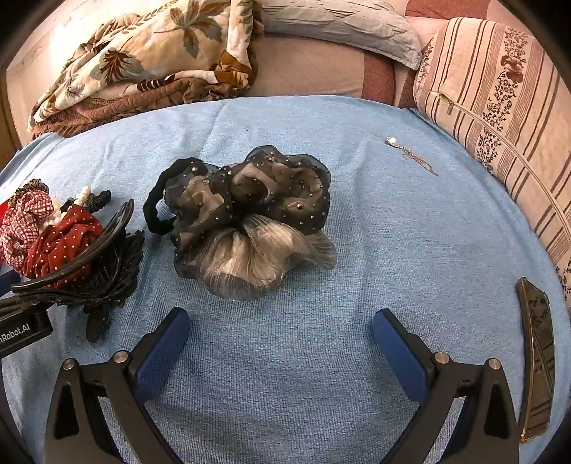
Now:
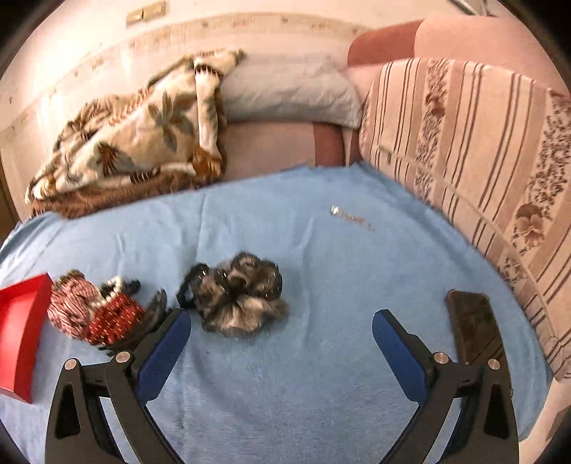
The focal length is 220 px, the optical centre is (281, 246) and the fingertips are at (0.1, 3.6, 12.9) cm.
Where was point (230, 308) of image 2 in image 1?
[229, 237]
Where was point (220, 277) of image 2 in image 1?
[220, 179]
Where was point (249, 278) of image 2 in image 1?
[276, 183]
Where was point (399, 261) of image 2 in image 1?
[467, 223]
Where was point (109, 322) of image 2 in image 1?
[50, 246]
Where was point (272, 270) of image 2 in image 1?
[319, 180]
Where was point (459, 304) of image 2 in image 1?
[530, 297]
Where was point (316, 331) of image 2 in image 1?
[372, 300]
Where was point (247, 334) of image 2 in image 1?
[253, 292]
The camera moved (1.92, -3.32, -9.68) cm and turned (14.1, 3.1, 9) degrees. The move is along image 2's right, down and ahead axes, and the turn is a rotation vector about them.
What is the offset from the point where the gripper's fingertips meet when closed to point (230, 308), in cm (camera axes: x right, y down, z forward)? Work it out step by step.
Match in image 1: (229, 237)
Lens distortion: too large to triangulate
Depth ~ 19.6 cm
Right of the camera ~ -4.8 cm
Down from the camera ~ 5.8 cm
From the fingertips = (right, down, depth) - fingertips = (-4.8, 5.8, 19.6) - (0.1, 3.6, 12.9) = (-4.9, 2.2, 6.7) cm
If I closed now, would that point be between the fingertips? no
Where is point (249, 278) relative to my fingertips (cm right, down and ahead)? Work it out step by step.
Match in image 1: (276, 183)
Lens distortion: small
Without the rotation = (276, 183) rotated by (-14.1, -3.1, -9) degrees = (259, 241)
Parallax in y = 241 - 278 = -37 px
Pixels from centre = 241 - 246 = -5 px
Depth = (focal length * move down - pixels from centre * move ahead) / parallax = (220 * (-3.32) - (-5) * (-9.68)) / (-37) = (-730.4 - 48.4) / (-37) = -778.8 / (-37) = 21.0 cm
Right of the camera = (x - centre x) * depth / focal length = (249 - 281) * 21.0 / 220 = -3.1 cm
Down from the camera = (y - centre y) * depth / focal length = (278 - 246) * 21.0 / 220 = 3.1 cm
From the fingertips = (right, down, depth) - fingertips = (-3.1, 3.1, 21.0) - (0.1, 3.6, 12.9) = (-3.2, -0.5, 8.1) cm
If I closed now, would that point be between the fingertips? no
